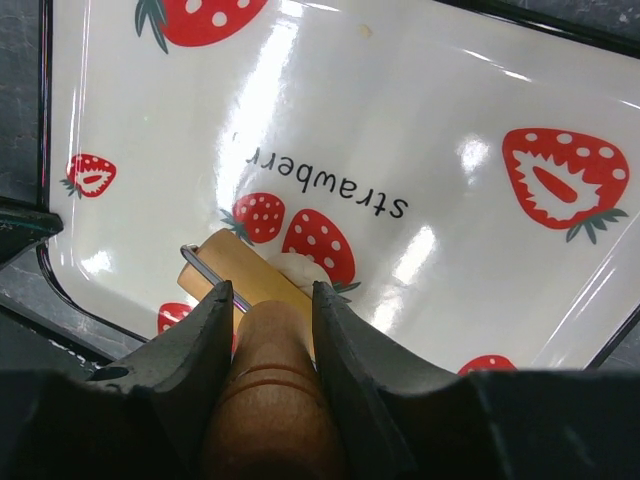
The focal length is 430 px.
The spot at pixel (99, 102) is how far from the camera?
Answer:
25.8cm.
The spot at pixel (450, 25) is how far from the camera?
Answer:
20.6cm.
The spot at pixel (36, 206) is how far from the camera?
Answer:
29.3cm.
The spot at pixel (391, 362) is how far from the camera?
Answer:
8.2cm.
